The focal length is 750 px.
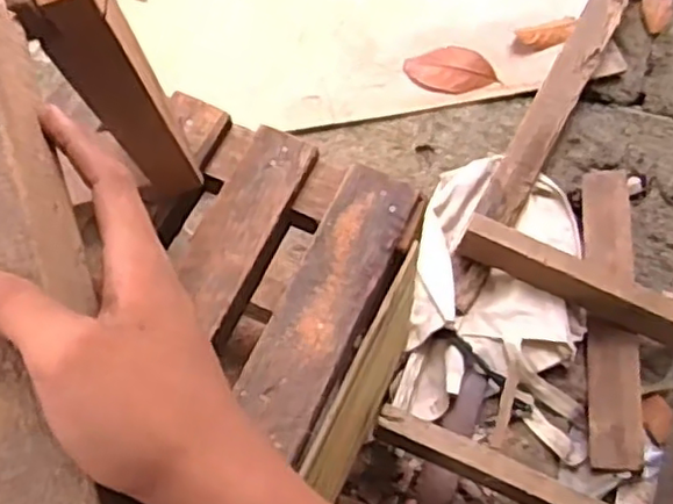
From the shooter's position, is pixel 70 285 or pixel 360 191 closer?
pixel 70 285

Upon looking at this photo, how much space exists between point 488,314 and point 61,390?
0.758 metres

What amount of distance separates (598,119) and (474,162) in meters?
0.215

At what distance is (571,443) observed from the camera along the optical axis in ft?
3.042

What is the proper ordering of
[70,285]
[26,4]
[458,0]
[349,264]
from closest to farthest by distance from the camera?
[70,285], [26,4], [349,264], [458,0]

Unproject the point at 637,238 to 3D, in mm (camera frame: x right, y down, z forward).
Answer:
(426, -19, 1046)

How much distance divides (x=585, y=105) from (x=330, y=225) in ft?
2.202

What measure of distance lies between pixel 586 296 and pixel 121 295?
2.521ft

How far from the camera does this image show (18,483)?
10.64 inches

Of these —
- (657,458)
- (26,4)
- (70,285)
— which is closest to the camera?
(70,285)

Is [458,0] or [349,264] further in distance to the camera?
[458,0]

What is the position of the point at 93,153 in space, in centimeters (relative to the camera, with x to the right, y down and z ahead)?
(-10.1, -4.1, 31.7)

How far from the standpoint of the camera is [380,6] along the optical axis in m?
1.192

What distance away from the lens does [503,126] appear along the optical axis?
3.589ft

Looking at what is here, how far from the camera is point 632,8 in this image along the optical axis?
3.829ft

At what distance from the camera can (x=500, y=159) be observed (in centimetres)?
103.4

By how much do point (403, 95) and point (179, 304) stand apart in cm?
89.4

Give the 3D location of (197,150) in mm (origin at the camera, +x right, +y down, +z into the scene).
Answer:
(-120, -88, 657)

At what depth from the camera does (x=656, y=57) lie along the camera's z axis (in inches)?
46.24

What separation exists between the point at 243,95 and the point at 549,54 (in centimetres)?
46.9

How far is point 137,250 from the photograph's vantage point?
0.971 ft

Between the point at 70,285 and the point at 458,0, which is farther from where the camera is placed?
the point at 458,0

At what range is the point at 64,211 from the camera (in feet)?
1.037
